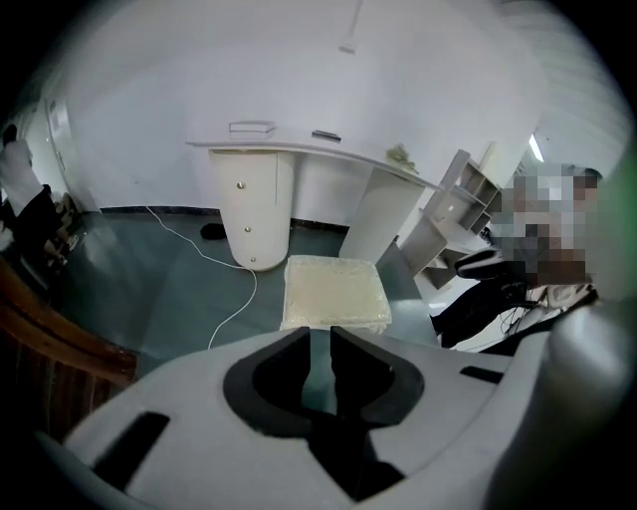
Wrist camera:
1. Depth reading at the point at (x=457, y=249)?
(a) 149.3 centimetres (b) 315.8 centimetres (c) 217.2 centimetres (d) 102.7 centimetres
d
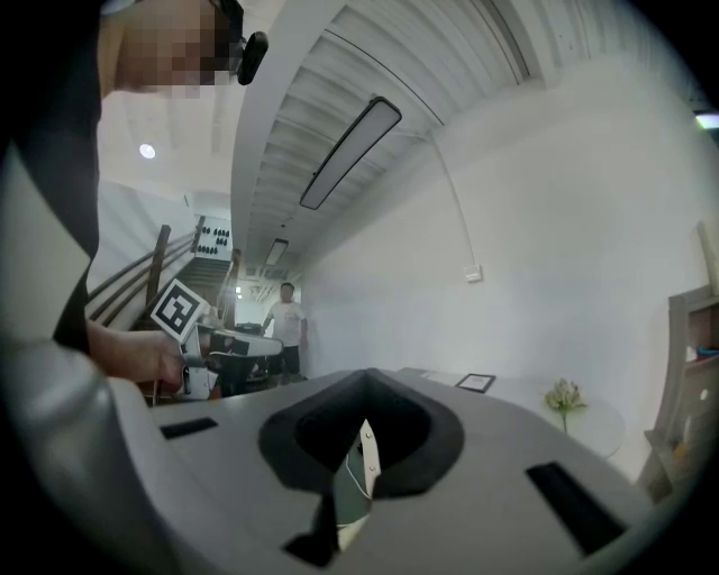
2. Depth reading at the point at (x=442, y=140)?
(a) 214.4 centimetres (b) 149.2 centimetres (c) 72.3 centimetres (d) 103.9 centimetres
d
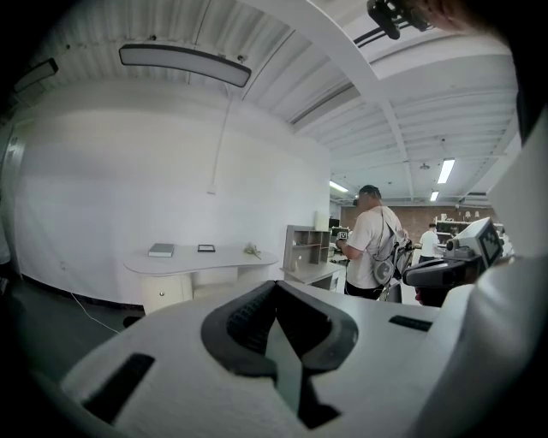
3. Depth reading at the point at (x=271, y=165)?
(a) 312.2 centimetres (b) 160.6 centimetres
b
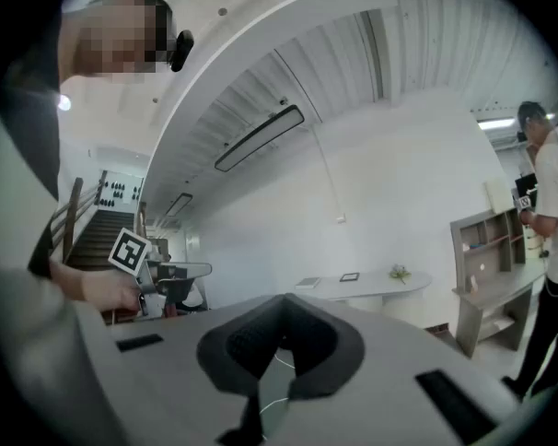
4. Depth reading at the point at (x=394, y=168)?
(a) 54.4 centimetres (b) 106.2 centimetres
b
